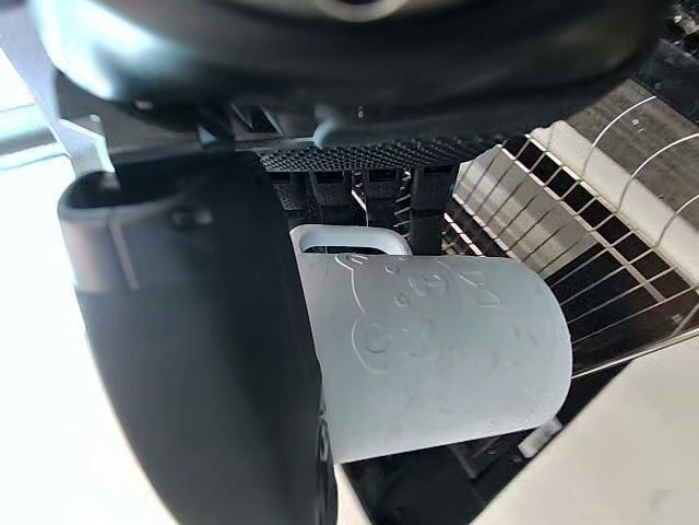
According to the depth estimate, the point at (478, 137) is 61 millimeters from the camera.
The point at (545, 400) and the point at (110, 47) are 125 millimeters apart.
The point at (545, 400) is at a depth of 98 millimeters.
